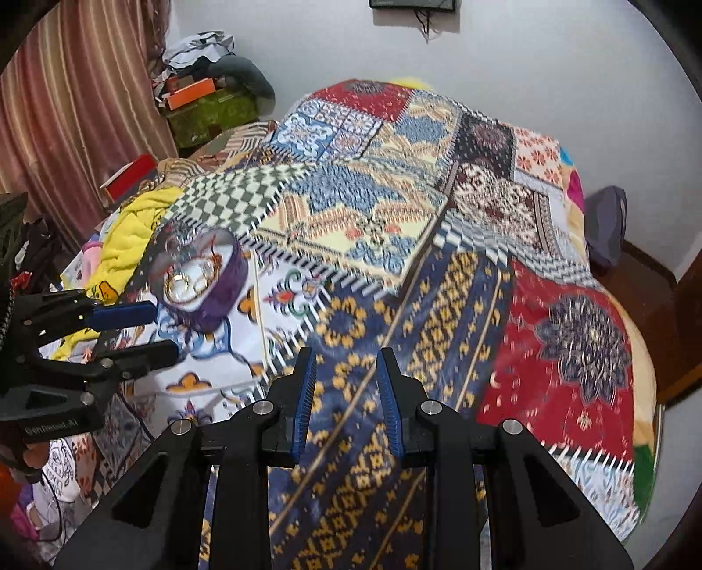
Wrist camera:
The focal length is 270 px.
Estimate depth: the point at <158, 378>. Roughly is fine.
0.18 m
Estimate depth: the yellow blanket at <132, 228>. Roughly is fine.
0.43 m
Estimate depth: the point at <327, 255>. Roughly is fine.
0.24 m
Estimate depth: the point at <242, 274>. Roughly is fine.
0.24 m
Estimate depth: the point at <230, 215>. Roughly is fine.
0.30 m
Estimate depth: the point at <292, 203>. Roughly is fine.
0.29 m
